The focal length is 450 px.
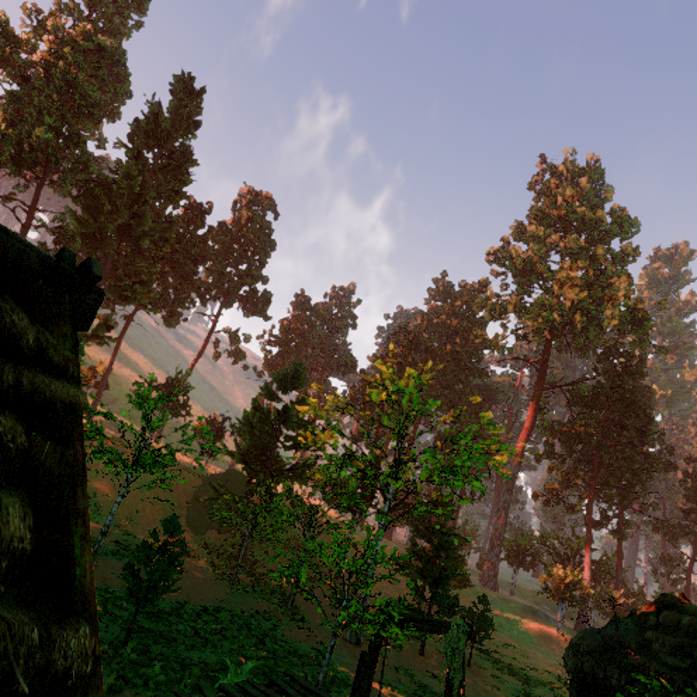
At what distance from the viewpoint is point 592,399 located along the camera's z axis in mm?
52412

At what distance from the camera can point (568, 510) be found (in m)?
46.7

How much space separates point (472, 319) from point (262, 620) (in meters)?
51.0

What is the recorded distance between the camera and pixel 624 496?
48.9 metres

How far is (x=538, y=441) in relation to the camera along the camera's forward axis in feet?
231

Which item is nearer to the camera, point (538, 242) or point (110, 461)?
point (110, 461)

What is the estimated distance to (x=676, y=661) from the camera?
14.0m

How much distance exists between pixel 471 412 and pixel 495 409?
16656mm

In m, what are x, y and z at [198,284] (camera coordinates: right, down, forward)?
(-15.16, -6.38, 44.29)

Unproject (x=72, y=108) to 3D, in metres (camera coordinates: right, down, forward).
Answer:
(-23.15, -19.98, 36.41)

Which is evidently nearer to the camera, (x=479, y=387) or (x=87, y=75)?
(x=87, y=75)

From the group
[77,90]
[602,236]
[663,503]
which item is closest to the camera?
[77,90]

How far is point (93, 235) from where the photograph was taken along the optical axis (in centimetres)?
3537

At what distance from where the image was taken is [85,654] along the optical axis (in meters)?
2.65

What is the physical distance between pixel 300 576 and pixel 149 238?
31413mm

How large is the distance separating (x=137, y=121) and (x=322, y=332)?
33355mm

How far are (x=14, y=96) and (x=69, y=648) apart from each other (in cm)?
4328

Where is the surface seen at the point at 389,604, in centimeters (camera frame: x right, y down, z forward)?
(108, 694, 1204)

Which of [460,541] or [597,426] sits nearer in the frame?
[460,541]

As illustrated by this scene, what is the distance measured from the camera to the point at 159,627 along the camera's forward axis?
558 inches

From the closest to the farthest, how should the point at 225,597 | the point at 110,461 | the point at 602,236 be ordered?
the point at 110,461, the point at 225,597, the point at 602,236

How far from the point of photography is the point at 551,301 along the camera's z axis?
47.1 meters

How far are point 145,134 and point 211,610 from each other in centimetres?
3833
